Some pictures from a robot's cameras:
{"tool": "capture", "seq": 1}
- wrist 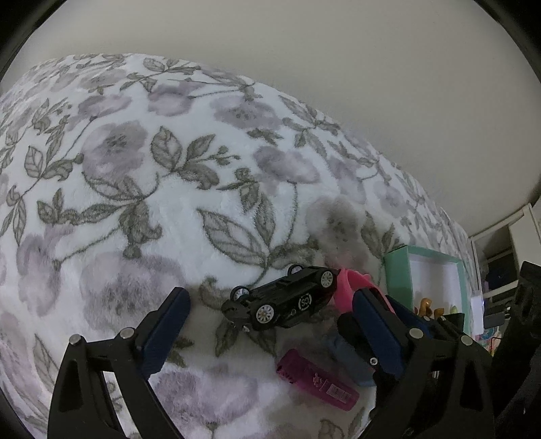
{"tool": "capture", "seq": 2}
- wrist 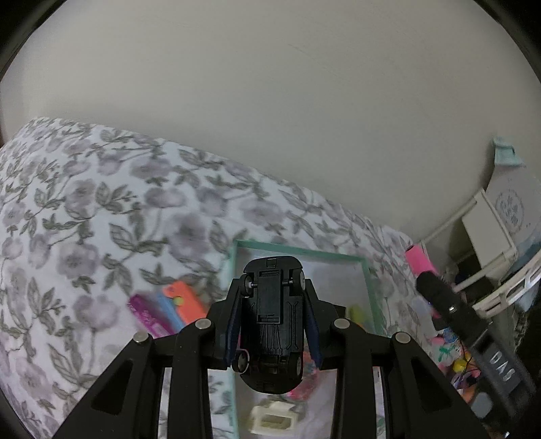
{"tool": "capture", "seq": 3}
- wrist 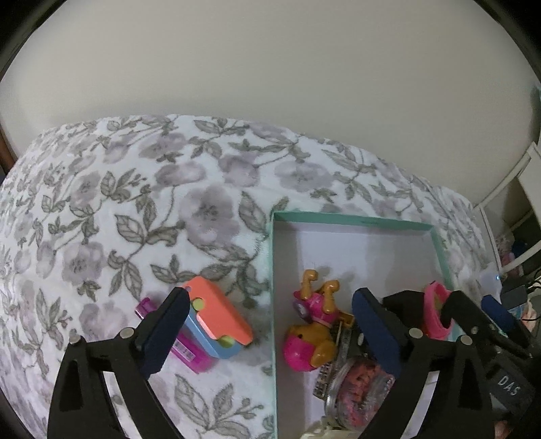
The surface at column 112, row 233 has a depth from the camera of 18.5 centimetres.
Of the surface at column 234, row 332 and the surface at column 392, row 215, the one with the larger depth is the surface at column 392, row 215.
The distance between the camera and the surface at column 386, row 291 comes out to 19.5 centimetres.
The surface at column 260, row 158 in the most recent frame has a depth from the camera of 26.5 centimetres.
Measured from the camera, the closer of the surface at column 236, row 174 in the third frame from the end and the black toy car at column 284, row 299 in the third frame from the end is the black toy car at column 284, row 299 in the third frame from the end.
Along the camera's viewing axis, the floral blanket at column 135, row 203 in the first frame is 11.9 centimetres out.
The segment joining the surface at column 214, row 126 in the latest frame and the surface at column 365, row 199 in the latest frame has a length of 25.1 centimetres.
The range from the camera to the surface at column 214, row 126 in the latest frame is 29.1 centimetres.
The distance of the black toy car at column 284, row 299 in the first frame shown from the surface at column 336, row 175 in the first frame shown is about 15.6 centimetres.
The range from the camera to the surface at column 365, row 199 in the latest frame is 25.7 centimetres.
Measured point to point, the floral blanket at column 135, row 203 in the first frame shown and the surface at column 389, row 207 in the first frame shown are 26.8 centimetres apart.
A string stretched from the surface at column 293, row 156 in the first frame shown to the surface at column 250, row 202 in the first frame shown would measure 7.8 centimetres.
